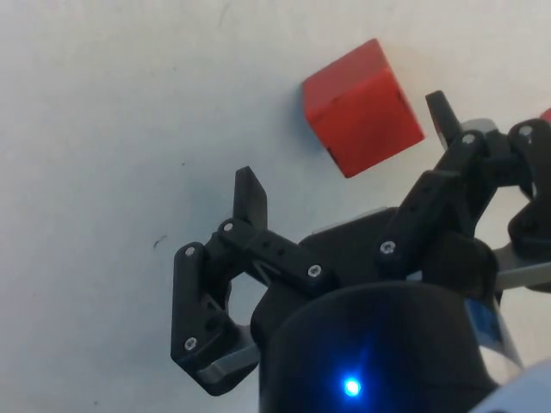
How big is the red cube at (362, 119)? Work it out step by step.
Actual span ≈ 6.5 cm
Edge pixels: (333, 62), (383, 159)
Span in the image = √((383 − 333)² + (159 − 62)²) = 109 px
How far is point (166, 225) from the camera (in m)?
0.383
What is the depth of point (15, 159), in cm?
35.3
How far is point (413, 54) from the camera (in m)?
0.308
